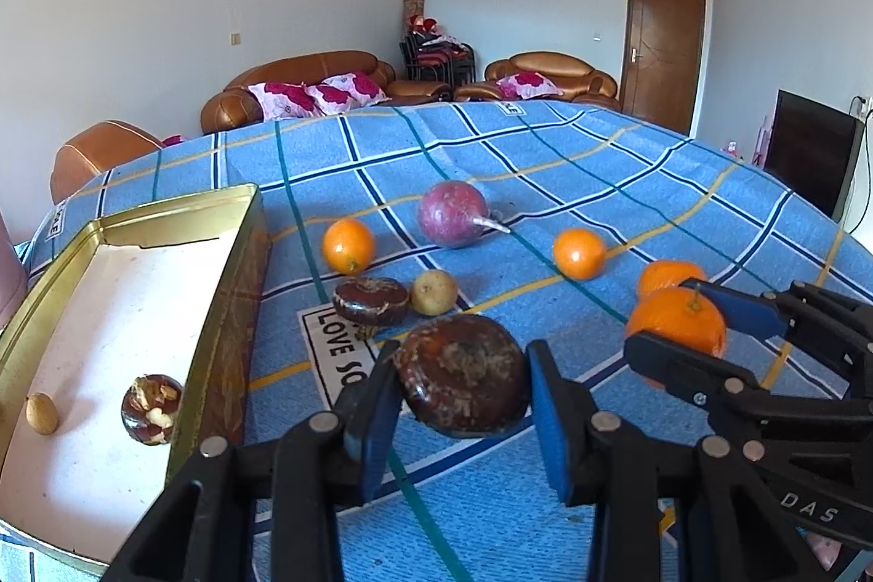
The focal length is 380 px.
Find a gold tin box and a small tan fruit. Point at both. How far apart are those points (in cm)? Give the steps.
Gold tin box: at (213, 405), depth ≈ 11.9 cm
Small tan fruit: at (436, 289), depth ≈ 20.9 cm
Offset across the image ≈ 9.5 cm
Depth offset = 20.9 − 11.9 = 9.0 cm
Straight-line distance = √(offset across the image² + depth offset²) = √(9.5² + 9.0²) = 13.1 cm
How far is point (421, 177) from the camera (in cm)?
37.8
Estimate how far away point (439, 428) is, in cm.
9.3
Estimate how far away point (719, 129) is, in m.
2.900
